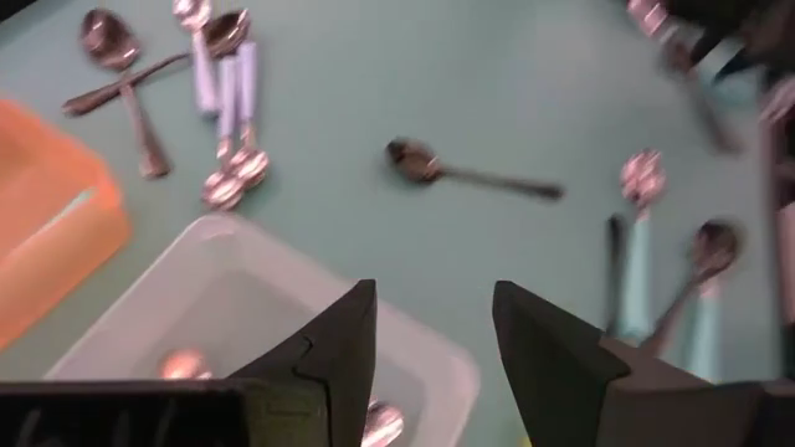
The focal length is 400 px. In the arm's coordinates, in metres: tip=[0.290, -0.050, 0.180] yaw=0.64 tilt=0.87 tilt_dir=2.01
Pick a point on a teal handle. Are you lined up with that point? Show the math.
Teal handle: pixel (634, 324)
Spot straight below the gripper: (352, 386)
Offset right in the image ≈ 0.217 m
Offset up in the image ≈ 0.048 m
Image right, in the arm's axes = (cos(yaw), sin(yaw)) = (cos(0.64), sin(0.64)) = (0.802, 0.597)
Image up, in the arm's axes = (-sin(yaw), cos(yaw)) = (-0.597, 0.802)
Move = offset right × image right + offset up × image up = 0.217 × (0.802, 0.597) + 0.048 × (-0.597, 0.802) = (0.145, 0.168) m
New position = tip + move = (0.290, -0.050) + (0.145, 0.168) = (0.435, 0.118) m
Length of the move = √(0.145² + 0.168²) = 0.222 m
Lined up (within 0.02 m)? 0.222 ≥ 0.02, so no
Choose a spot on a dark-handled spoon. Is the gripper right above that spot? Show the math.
Dark-handled spoon: pixel (410, 154)
Spot straight below the gripper: (352, 386)
Offset right in the image ≈ 0.036 m
Offset up in the image ≈ 0.182 m
Image right, in the arm's axes = (cos(yaw), sin(yaw)) = (cos(0.64), sin(0.64)) = (0.802, 0.597)
Image up, in the arm's axes = (-sin(yaw), cos(yaw)) = (-0.597, 0.802)
Move = offset right × image right + offset up × image up = 0.036 × (0.802, 0.597) + 0.182 × (-0.597, 0.802) = (-0.080, 0.167) m
New position = tip + move = (0.290, -0.050) + (-0.080, 0.167) = (0.210, 0.117) m
Length of the move = √((-0.080)² + 0.167²) = 0.185 m
Lined up (within 0.02 m)? 0.185 ≥ 0.02, so no
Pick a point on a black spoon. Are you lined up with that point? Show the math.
Black spoon: pixel (716, 242)
Spot straight below the gripper: (352, 386)
Offset right in the image ≈ 0.316 m
Offset up in the image ≈ 0.124 m
Image right, in the arm's axes = (cos(yaw), sin(yaw)) = (cos(0.64), sin(0.64)) = (0.802, 0.597)
Image up, in the arm's axes = (-sin(yaw), cos(yaw)) = (-0.597, 0.802)
Move = offset right × image right + offset up × image up = 0.316 × (0.802, 0.597) + 0.124 × (-0.597, 0.802) = (0.179, 0.288) m
New position = tip + move = (0.290, -0.050) + (0.179, 0.288) = (0.469, 0.238) m
Length of the move = √(0.179² + 0.288²) = 0.339 m
Lined up (within 0.02 m)? 0.339 ≥ 0.02, so no
